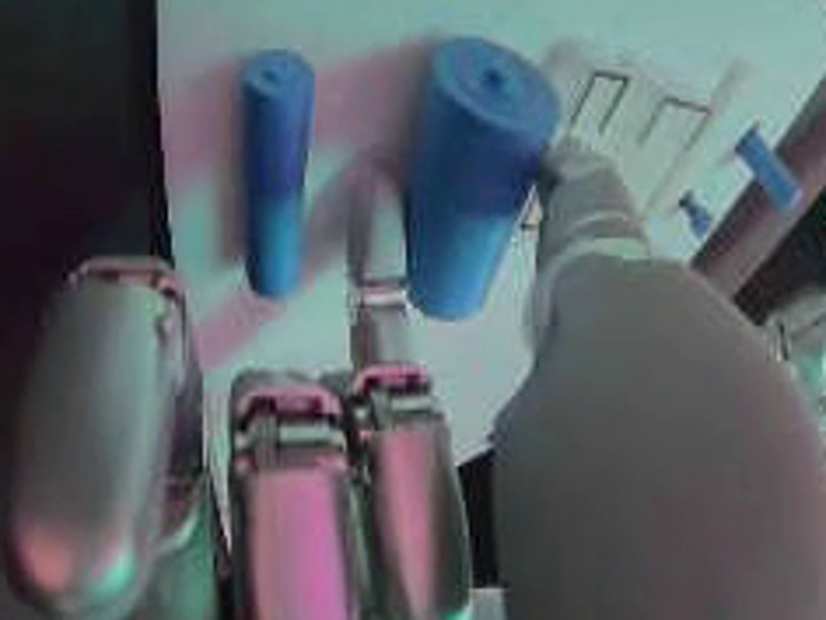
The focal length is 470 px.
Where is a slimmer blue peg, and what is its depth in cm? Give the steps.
Location: (274, 169)
Endpoints: (276, 50), (276, 299)
Size in pixels = 299 - 50 = 249 px
Actual size ≈ 4.8 cm
Depth = focal length · actual size / size in pixels = 470 · 4.8 / 249 = 9.1 cm
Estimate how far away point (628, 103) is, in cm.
14.5
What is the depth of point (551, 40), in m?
0.128
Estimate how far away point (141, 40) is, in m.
0.072
